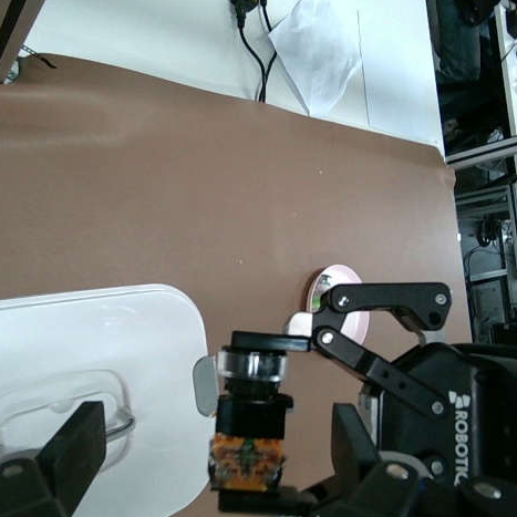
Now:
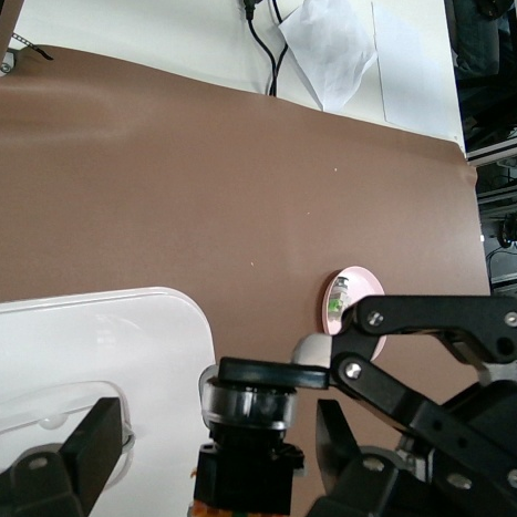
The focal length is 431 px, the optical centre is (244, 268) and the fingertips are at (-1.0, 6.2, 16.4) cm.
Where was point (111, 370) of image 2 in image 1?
[112, 360]
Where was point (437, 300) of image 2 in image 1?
[388, 286]
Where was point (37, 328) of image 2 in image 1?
[45, 322]
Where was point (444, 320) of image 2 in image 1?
[392, 300]
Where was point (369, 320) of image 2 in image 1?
[338, 302]
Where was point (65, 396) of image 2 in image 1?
[72, 384]
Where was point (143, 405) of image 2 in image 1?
[142, 392]
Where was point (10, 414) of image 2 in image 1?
[23, 399]
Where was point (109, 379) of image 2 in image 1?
[111, 368]
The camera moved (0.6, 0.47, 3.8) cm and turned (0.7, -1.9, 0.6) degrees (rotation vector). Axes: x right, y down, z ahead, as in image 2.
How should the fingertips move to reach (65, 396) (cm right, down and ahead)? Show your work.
In image 1: (72, 384)
Lens distortion: small
Corrected for the turn = (72, 384) rotated by (-0.7, 1.9, -0.6) degrees = (89, 390)
Disparity in x = 89 - 65 = 24 px
Pixels from centre = 89 - 244 = -155 px
Depth = (focal length * move right - pixels from centre * move ahead) / disparity = (431 * 0.6 - (-155) * 3.8) / 24 = (258.6 - (-589)) / 24 = 847.6 / 24 = 35.3 cm
Right of the camera ≈ -14.8 cm
Down from the camera ≈ 10.6 cm
From the fingertips = (right, down, depth) - fingertips = (-14.8, 10.6, 35.3) - (-1.0, 6.2, 16.4) = (-13.8, 4.4, 18.9) cm
If I closed now, would that point be between the fingertips? no
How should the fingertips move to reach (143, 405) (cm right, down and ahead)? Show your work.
In image 1: (142, 392)
Lens distortion: small
Corrected for the turn = (142, 392) rotated by (-0.7, 1.9, -0.6) degrees = (158, 398)
Disparity in x = 158 - 143 = 15 px
Pixels from centre = 158 - 244 = -86 px
Depth = (focal length * move right - pixels from centre * move ahead) / disparity = (431 * 0.6 - (-86) * 3.8) / 15 = (258.6 - (-326.8)) / 15 = 585.4 / 15 = 39.0 cm
Right of the camera ≈ -9.3 cm
Down from the camera ≈ 12.6 cm
From the fingertips = (right, down, depth) - fingertips = (-9.3, 12.6, 39.0) - (-1.0, 6.2, 16.4) = (-8.3, 6.4, 22.6) cm
If I closed now, would that point be between the fingertips? no
